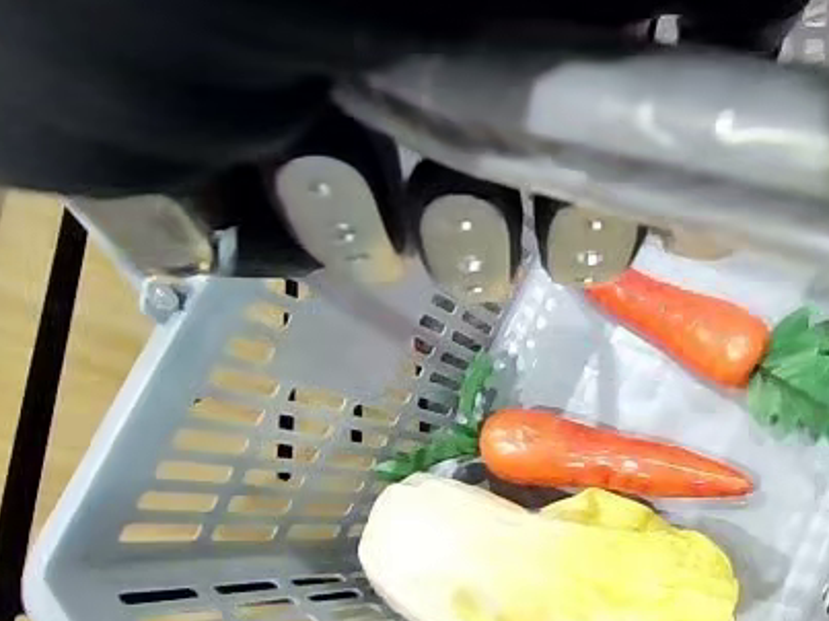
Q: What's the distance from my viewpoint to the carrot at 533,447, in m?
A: 0.33 meters
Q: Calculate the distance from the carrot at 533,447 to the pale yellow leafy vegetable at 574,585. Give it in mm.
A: 76 millimeters
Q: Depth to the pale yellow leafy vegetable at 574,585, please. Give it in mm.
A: 268 millimeters
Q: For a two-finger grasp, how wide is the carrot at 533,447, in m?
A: 0.03 meters
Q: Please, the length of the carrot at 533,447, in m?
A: 0.13 meters
